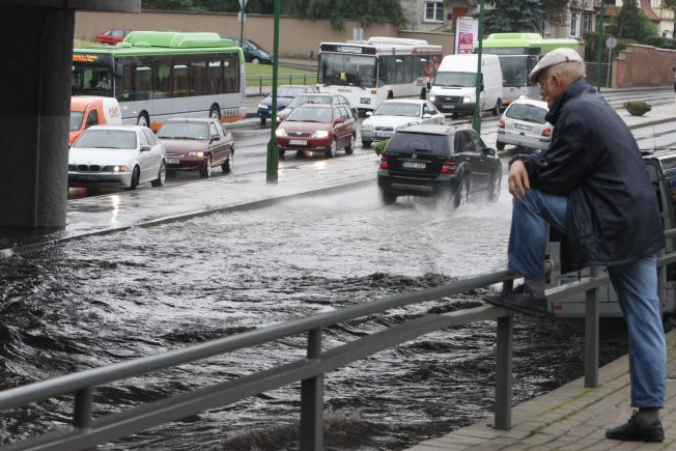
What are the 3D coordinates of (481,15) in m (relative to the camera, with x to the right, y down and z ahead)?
(5.32, -7.80, 52.98)

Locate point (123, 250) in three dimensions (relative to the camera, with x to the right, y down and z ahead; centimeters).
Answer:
(-348, 40, 2309)

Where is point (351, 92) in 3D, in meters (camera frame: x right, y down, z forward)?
(0.59, -5.58, 59.94)

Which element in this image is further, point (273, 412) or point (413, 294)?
point (273, 412)

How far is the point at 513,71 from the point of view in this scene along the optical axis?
65925 millimetres

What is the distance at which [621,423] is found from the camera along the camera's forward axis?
26.9 feet

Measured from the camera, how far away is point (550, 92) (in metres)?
7.26

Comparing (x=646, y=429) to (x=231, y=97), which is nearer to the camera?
(x=646, y=429)

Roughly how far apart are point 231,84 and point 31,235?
27.6 m

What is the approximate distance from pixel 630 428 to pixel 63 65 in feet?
60.7

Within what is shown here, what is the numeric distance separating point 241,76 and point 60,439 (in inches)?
1862

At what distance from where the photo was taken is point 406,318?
17.1 m

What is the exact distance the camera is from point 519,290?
24.6 feet

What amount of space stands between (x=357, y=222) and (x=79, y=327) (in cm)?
1316

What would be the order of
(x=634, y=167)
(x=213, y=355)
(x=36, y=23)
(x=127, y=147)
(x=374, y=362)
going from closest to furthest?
(x=213, y=355)
(x=634, y=167)
(x=374, y=362)
(x=36, y=23)
(x=127, y=147)

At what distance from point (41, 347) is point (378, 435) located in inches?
212

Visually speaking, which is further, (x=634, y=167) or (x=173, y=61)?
(x=173, y=61)

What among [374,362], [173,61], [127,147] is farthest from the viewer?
[173,61]

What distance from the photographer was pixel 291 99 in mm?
56583

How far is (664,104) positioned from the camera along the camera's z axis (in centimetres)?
7882

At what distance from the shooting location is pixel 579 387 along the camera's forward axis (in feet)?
30.6

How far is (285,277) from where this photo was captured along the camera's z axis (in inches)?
811

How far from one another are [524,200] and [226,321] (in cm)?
980
